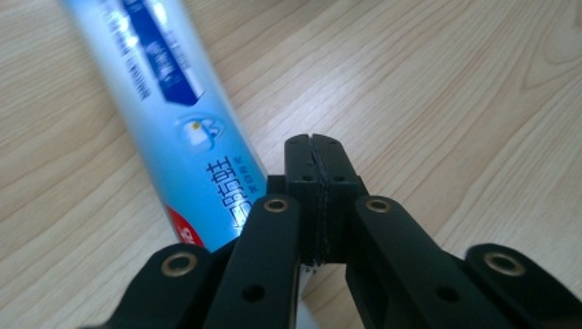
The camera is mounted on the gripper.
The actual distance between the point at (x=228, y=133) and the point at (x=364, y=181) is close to 6.5 centimetres.
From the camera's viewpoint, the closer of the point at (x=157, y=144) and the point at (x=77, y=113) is the point at (x=157, y=144).
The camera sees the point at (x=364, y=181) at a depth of 13.6 centimetres.
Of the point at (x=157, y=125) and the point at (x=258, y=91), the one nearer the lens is the point at (x=157, y=125).
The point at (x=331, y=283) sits 12.1 centimetres from the camera.
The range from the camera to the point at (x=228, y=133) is 11.4 centimetres.
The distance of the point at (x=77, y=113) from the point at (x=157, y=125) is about 5.4 centimetres.
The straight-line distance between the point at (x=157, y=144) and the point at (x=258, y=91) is 5.8 centimetres.
